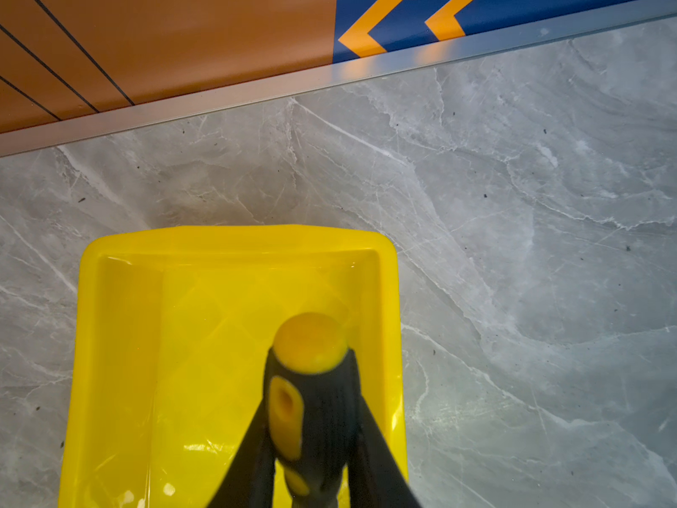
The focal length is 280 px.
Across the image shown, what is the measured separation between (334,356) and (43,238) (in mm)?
295

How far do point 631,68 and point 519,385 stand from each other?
11.37 inches

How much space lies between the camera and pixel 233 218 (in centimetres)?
23.5

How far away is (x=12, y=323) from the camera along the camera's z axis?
0.21 metres

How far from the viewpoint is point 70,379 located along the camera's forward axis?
20.9cm

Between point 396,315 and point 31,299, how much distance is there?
28.9 cm

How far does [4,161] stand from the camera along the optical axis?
227mm

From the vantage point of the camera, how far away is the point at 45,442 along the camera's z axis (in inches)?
7.93

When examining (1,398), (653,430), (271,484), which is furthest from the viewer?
(653,430)

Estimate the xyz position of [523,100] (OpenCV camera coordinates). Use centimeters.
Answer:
(16.6, -13.0, 27.0)

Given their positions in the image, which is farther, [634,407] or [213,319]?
[634,407]

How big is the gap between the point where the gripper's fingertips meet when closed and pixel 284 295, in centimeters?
13.7

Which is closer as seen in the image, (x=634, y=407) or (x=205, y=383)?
(x=205, y=383)

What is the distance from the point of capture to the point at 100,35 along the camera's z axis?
19.9 centimetres

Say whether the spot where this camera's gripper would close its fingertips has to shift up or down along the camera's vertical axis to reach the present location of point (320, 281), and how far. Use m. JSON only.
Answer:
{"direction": "up", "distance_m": 0.029}

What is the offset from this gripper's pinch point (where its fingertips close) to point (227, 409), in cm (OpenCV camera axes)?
(-7.7, 6.1, 11.7)

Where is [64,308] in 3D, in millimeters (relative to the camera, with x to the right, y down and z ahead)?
(-224, 42, 215)

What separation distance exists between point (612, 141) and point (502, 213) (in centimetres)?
11.9

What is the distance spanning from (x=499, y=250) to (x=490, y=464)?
6.04 inches

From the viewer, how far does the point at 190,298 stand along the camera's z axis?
8.63 inches

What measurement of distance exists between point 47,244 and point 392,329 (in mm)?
286

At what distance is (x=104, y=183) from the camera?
0.23 metres

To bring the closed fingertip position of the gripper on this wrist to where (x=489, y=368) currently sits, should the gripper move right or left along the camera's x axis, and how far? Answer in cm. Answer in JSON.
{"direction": "right", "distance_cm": 12.6}

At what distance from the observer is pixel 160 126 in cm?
24.1

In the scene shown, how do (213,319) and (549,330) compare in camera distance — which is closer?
(213,319)

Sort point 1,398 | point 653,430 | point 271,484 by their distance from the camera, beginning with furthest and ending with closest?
1. point 653,430
2. point 1,398
3. point 271,484

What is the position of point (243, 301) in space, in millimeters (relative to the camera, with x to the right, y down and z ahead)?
(-76, 35, 222)
